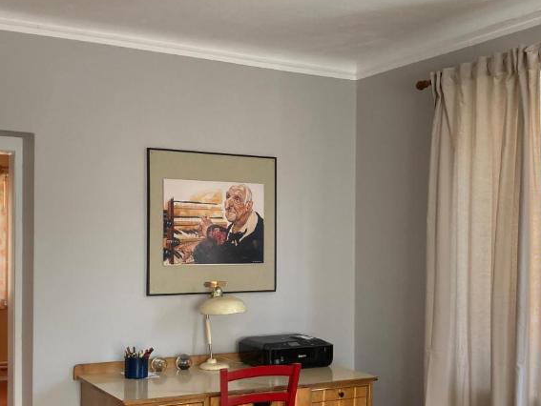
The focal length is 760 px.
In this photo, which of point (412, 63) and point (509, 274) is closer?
point (509, 274)

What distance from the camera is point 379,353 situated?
455cm

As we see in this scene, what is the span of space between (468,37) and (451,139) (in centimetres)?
55

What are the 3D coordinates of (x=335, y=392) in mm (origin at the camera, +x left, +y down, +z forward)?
(-329, 962, 3810)

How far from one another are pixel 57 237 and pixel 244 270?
3.51 ft

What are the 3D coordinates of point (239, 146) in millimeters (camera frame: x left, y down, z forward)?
(174, -323, 4452)

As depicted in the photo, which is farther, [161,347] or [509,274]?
[161,347]

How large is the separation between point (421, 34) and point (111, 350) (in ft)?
7.73

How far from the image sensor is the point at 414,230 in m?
4.29

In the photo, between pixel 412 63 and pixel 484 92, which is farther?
pixel 412 63

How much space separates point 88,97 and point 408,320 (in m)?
2.13

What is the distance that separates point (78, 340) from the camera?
13.0 ft

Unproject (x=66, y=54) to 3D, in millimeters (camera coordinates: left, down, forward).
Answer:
(1038, -751, 4018)

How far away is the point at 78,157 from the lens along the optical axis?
13.2 ft

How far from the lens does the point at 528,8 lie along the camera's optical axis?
358 centimetres

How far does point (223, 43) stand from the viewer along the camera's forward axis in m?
4.29

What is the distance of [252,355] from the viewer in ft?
13.7

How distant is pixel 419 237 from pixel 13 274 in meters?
2.19

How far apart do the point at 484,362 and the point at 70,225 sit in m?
2.19

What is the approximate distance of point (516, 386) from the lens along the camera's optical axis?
3287 mm

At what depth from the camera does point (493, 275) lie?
11.6ft
